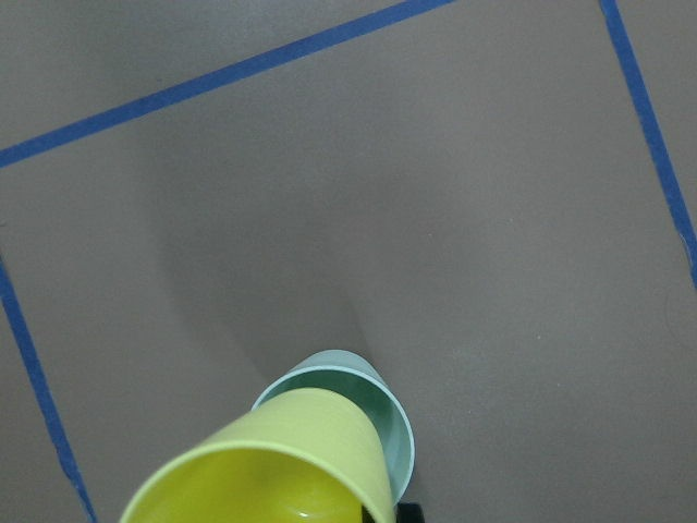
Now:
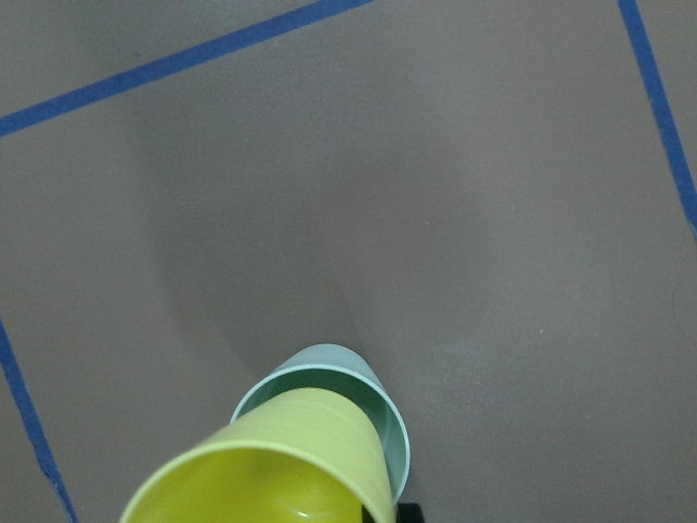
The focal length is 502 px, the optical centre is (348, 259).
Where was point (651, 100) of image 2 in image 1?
[640, 119]
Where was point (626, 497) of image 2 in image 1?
[624, 497]
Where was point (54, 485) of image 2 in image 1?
[76, 486]
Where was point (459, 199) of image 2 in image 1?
[459, 212]
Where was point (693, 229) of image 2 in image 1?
[682, 239]
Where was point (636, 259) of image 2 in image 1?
[629, 268]
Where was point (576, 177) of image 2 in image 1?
[570, 190]
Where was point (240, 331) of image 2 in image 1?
[253, 338]
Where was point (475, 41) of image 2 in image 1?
[473, 65]
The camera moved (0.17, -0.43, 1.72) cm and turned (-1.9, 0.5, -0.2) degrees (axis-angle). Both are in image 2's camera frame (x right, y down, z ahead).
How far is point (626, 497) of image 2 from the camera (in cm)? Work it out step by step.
Match in image 1: (624, 497)
Lens distortion: small
Without the rotation = (624, 497) rotated by (1.9, -0.5, 0.2) degrees = (613, 477)
Parallax in y = 477 - 497 = -20 px
Pixels from centre = 477 - 259 = 218 px
Depth = (focal length * move down - pixels from centre * move ahead) / parallax = (502 * (-0.43) - 218 * 1.72) / (-20) = (-215.86 - 374.96) / (-20) = -590.82 / (-20) = 29.5 cm
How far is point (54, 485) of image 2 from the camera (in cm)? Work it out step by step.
Match in image 1: (76, 486)
Lens distortion: small
Without the rotation = (76, 486) rotated by (1.9, -0.5, 0.2) degrees = (73, 466)
Parallax in x = 73 - 54 = 19 px
Pixels from centre = 73 - 348 = -275 px
Depth = (focal length * move right - pixels from centre * move ahead) / parallax = (502 * 0.17 - (-275) * 1.72) / 19 = (85.34 - (-473)) / 19 = 558.34 / 19 = 29.4 cm
